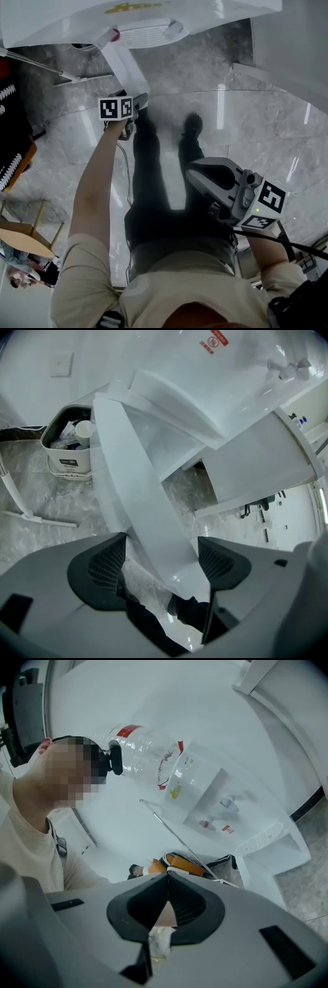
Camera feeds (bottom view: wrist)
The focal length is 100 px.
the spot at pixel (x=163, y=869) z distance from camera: 112.5 cm
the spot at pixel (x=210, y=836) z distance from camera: 38.4 cm
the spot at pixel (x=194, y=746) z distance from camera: 18.5 cm
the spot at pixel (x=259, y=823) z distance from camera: 25.9 cm
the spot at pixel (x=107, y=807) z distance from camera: 112.5 cm
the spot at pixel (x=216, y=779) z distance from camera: 22.0 cm
